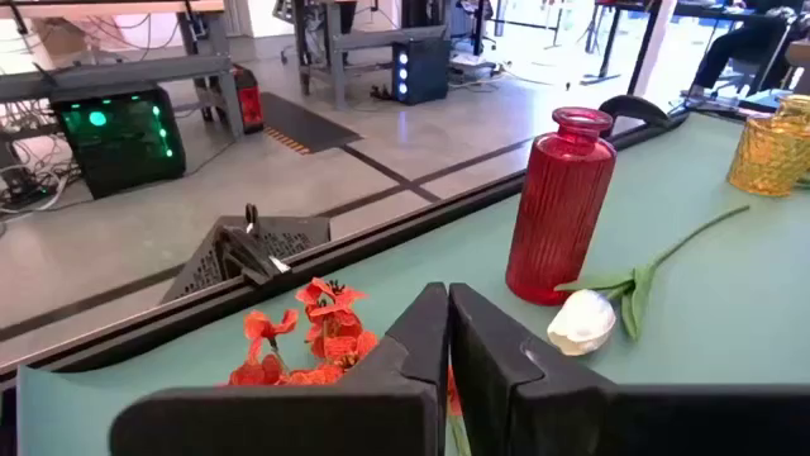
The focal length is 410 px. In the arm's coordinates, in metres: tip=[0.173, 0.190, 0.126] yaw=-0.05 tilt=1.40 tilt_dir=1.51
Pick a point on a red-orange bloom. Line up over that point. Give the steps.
Red-orange bloom: at (334, 324)
Spot straight below the gripper: below the picture
Error right in the picture ≈ -0.046 m
Error up in the picture ≈ 0.074 m
Picture right, in the arm's axes = (cos(yaw), sin(yaw)) = (cos(-0.05), sin(-0.05)) = (0.999, -0.050)
Picture up, in the arm's axes = (-sin(yaw), cos(yaw)) = (0.050, 0.999)
Move = error right × picture right + error up × picture up = -0.046 × (0.999, -0.050) + 0.074 × (0.050, 0.999) = (-0.042, 0.076) m
New position = tip + move = (0.173, 0.190) + (-0.042, 0.076) = (0.131, 0.266) m
Distance to move = √((-0.042)² + 0.076²) = 0.087 m
Lined up to begin with (within 0.02 m)? 0.087 ≥ 0.02, so no
